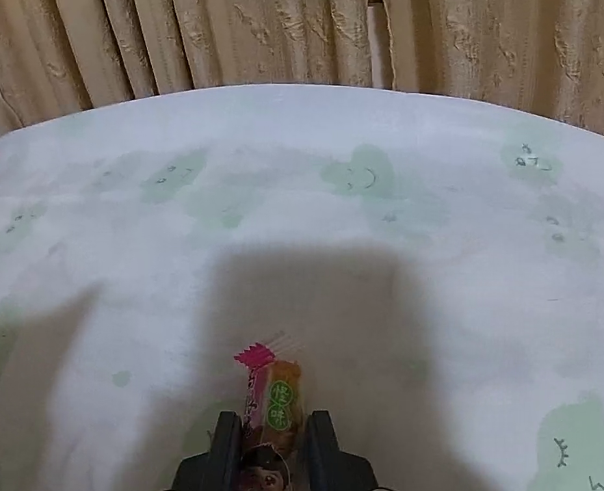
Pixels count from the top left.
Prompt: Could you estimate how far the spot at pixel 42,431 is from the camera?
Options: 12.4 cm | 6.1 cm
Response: 12.4 cm

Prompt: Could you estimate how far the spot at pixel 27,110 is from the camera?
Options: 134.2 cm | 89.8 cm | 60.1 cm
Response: 89.8 cm

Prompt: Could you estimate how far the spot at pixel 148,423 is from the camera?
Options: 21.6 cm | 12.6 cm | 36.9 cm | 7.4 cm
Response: 12.6 cm

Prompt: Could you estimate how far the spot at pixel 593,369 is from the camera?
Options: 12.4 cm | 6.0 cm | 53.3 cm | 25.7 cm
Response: 12.4 cm

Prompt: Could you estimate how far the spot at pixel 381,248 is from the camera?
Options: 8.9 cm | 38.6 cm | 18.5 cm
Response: 18.5 cm

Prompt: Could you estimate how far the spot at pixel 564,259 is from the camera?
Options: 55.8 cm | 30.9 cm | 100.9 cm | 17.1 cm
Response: 17.1 cm

